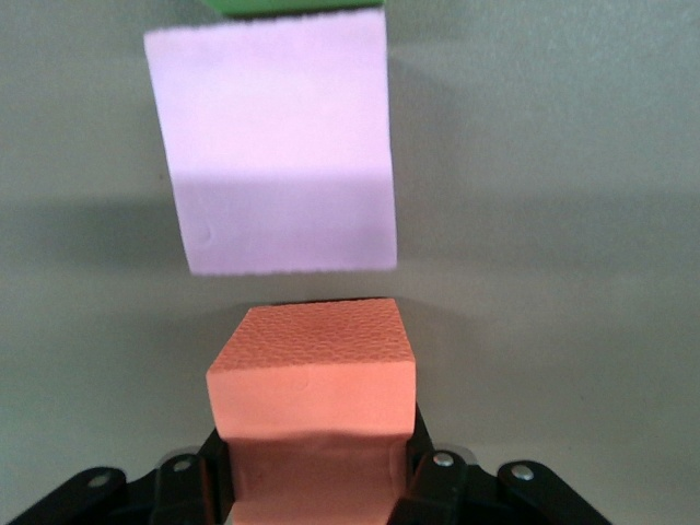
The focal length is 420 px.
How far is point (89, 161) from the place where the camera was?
17.0cm

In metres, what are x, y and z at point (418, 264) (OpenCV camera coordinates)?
(0.027, 0.000, 0.175)

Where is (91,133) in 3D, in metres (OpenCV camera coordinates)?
(-0.104, -0.052, 0.166)

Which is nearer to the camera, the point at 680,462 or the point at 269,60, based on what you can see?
the point at 269,60

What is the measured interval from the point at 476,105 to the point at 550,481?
123 mm

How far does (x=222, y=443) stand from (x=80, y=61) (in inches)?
5.83

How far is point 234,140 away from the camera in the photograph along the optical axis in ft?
0.361

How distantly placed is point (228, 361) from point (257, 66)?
81mm

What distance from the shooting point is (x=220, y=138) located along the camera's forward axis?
11.0cm

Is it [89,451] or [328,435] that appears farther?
[89,451]

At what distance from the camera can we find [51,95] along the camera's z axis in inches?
6.40

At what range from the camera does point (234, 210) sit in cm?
11.7

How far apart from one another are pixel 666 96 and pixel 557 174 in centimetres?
4.4

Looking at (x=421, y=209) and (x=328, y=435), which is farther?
(x=421, y=209)

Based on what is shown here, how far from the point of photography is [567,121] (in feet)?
0.505

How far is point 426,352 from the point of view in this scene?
0.619 ft

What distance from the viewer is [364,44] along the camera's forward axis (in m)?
0.101
